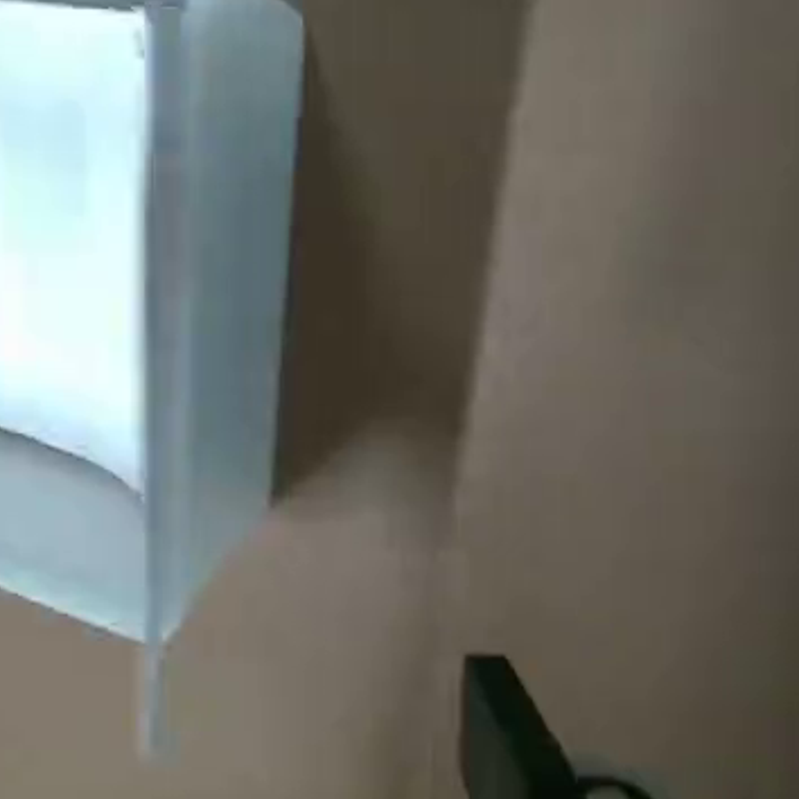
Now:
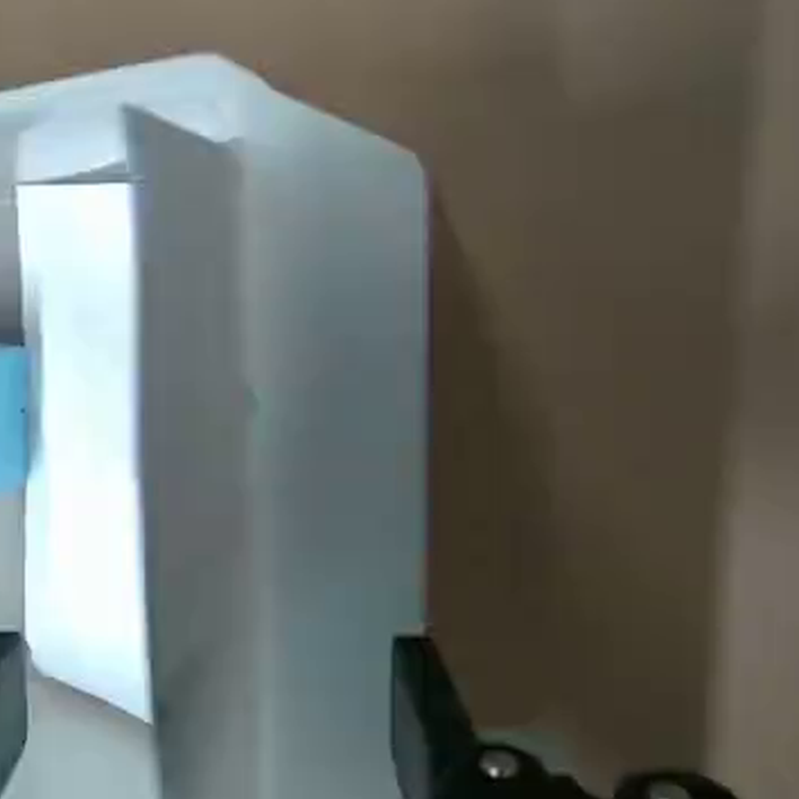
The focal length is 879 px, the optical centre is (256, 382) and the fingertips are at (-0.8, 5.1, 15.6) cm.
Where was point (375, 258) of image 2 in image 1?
[263, 89]
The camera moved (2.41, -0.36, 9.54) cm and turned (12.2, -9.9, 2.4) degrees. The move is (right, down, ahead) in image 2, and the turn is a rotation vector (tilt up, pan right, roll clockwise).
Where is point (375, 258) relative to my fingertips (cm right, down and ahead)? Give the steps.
Same point in image 1: (263, 89)
Lens distortion: small
Corrected for the turn = (263, 89) rotated by (-12.2, 9.9, -2.4) degrees = (405, 280)
Disparity in x = 405 − 375 = 30 px
Pixels from centre = 405 − 256 = 149 px
Depth = (focal length × move right − pixels from centre × move ahead) / disparity = (879 × 2.41 − 149 × 9.54) / 30 = (2118.39 − 1421.46) / 30 = 696.93 / 30 = 23.2 cm
Right of the camera = (x − centre x) × depth / focal length = (375 − 256) × 23.2 / 879 = 3.1 cm
Down from the camera = (y − centre y) × depth / focal length = (258 − 382) × 23.2 / 879 = -3.3 cm
From the fingertips = (right, down, depth) − fingertips = (3.1, -3.3, 23.2) − (-0.8, 5.1, 15.6) = (3.9, -8.4, 7.6) cm
Would closing now pinch that exact spot? no
